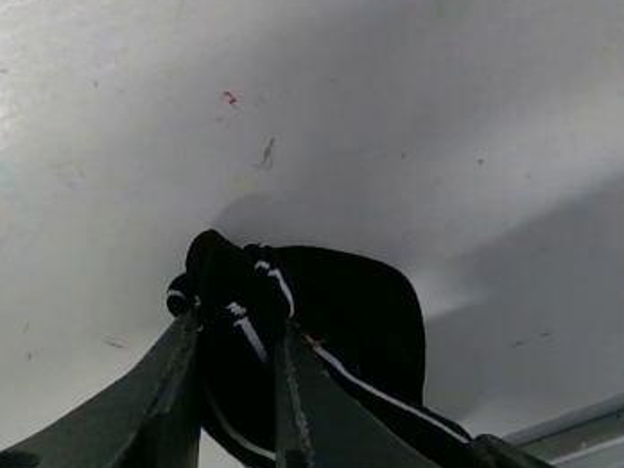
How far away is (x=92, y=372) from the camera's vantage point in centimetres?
16.6

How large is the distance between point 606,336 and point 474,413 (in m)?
0.042

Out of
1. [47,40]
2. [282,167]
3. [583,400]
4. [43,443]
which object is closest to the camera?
[43,443]

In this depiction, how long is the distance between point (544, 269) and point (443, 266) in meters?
0.027

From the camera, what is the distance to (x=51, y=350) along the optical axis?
0.161m

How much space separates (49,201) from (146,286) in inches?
1.14

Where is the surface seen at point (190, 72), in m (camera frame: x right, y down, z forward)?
(-0.024, -0.031, 0.137)

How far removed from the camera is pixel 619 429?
0.213 m

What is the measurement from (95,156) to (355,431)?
0.084 metres

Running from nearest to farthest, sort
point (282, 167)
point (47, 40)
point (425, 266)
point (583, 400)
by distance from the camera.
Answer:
point (47, 40) < point (282, 167) < point (425, 266) < point (583, 400)

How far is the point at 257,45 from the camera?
137 millimetres

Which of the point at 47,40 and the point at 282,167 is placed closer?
the point at 47,40

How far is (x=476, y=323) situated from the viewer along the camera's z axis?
18.3cm

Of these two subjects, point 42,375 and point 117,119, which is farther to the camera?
point 42,375

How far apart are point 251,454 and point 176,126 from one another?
0.076 m

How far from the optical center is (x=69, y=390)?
6.59 inches

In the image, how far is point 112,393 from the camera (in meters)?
0.097

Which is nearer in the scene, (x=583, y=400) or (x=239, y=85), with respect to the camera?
(x=239, y=85)

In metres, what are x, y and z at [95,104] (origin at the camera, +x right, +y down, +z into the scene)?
(-0.042, -0.025, 0.136)

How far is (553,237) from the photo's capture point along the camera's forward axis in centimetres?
17.5

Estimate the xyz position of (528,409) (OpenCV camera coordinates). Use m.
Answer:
(0.062, 0.050, 0.203)

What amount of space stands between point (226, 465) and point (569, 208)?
111 mm

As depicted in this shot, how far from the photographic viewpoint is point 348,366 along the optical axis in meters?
0.167
